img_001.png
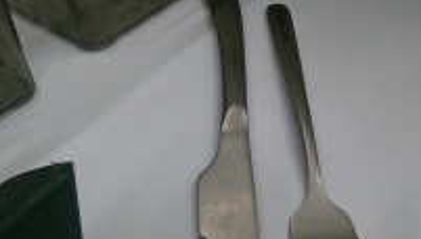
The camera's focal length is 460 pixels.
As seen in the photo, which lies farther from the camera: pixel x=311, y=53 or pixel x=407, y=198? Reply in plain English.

My answer is pixel x=311, y=53.

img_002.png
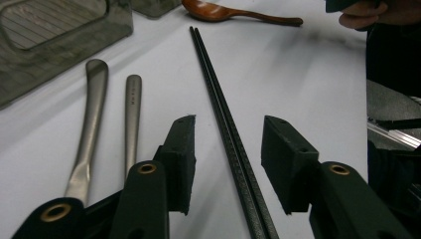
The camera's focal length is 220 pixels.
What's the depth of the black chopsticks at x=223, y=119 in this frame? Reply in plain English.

Looks like 7 inches.

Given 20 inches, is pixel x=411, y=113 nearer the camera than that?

no

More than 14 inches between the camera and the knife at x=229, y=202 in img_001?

no

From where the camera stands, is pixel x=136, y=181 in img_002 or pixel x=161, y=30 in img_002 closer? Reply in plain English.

Pixel x=136, y=181 in img_002 is nearer.

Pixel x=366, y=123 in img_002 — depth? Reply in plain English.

8 inches or so.

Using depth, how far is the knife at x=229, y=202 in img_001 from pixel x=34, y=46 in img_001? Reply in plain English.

About 5 inches apart.

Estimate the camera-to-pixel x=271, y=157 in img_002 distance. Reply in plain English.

Estimated at 4 inches.

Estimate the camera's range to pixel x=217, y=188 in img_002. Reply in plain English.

Roughly 6 inches from the viewpoint.

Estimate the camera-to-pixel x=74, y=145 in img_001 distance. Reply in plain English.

Somewhere near 7 inches.

